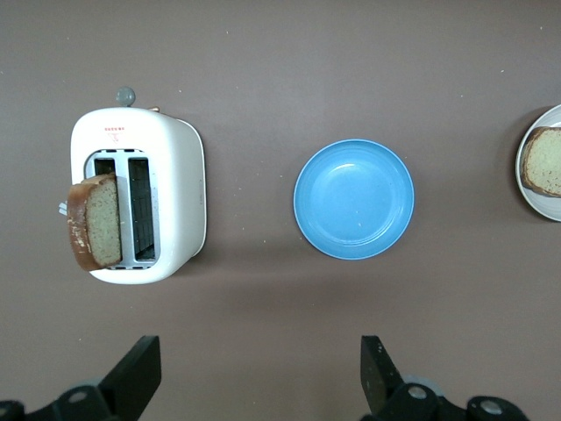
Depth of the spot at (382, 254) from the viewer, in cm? 59.2
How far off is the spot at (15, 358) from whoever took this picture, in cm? 61.6
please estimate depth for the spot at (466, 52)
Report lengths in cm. 54.8
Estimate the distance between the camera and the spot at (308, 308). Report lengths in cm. 60.4
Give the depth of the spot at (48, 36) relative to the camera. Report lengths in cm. 54.1
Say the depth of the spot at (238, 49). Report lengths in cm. 54.6
